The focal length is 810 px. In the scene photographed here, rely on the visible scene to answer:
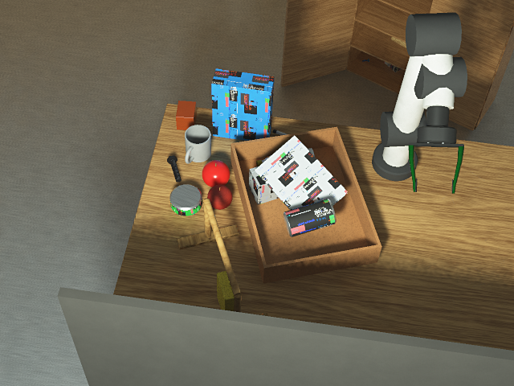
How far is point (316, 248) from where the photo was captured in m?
2.081

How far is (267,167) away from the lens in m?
2.104

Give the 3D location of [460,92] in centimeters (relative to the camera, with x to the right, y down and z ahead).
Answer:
(47.4, -23.3, 188.0)

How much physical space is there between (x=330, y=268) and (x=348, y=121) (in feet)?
5.034

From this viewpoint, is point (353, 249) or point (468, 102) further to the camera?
point (468, 102)

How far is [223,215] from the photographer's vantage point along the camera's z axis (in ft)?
7.019

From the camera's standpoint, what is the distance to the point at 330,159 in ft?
7.404

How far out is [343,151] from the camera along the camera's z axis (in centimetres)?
218.3

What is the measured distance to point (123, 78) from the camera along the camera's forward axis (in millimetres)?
3588

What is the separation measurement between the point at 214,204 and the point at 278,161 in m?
0.202

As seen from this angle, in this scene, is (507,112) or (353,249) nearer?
(353,249)

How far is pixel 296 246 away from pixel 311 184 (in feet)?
0.537

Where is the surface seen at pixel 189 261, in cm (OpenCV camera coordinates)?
(-17.0, 17.4, 205.2)

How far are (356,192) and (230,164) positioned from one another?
1.185 ft

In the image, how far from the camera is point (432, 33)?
1780mm

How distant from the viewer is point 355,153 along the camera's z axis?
227.7 cm

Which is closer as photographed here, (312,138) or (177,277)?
(177,277)
